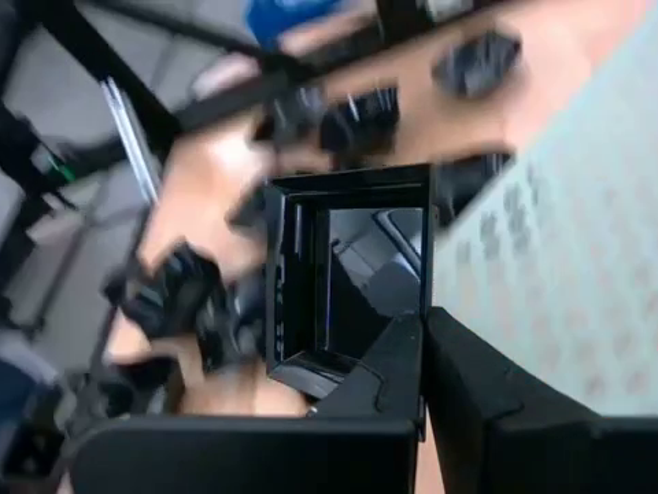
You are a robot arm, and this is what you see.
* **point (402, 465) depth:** 3.4 cm
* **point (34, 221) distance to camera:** 290.1 cm
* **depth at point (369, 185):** 11.9 cm
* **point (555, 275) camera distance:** 14.2 cm
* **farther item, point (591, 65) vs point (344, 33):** Point (344, 33)
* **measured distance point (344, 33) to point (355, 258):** 54.2 cm
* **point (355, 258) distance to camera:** 13.0 cm
